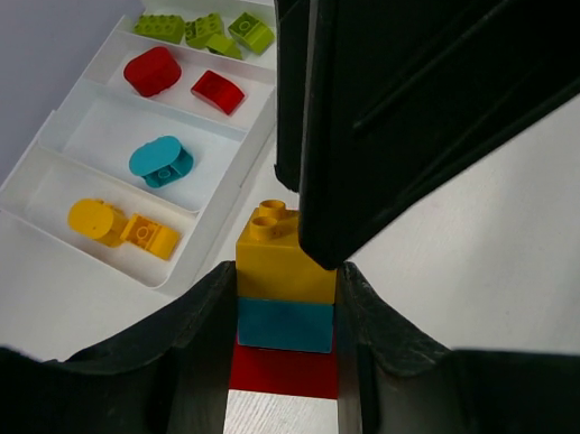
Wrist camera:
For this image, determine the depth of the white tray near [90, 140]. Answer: 55.7 cm
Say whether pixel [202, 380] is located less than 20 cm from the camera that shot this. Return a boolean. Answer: true
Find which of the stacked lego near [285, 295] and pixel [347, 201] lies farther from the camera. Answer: the stacked lego near [285, 295]
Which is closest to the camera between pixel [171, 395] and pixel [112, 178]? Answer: pixel [171, 395]
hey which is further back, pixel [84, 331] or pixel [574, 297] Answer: pixel [84, 331]
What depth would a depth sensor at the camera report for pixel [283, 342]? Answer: 14.1 cm
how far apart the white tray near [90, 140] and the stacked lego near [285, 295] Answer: 50.5 cm
